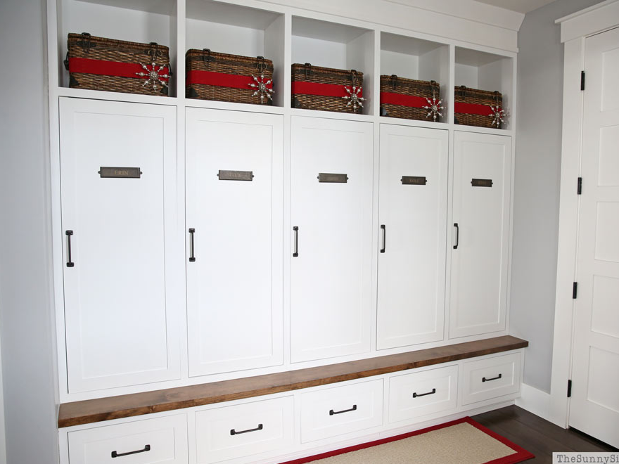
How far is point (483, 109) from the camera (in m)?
3.127
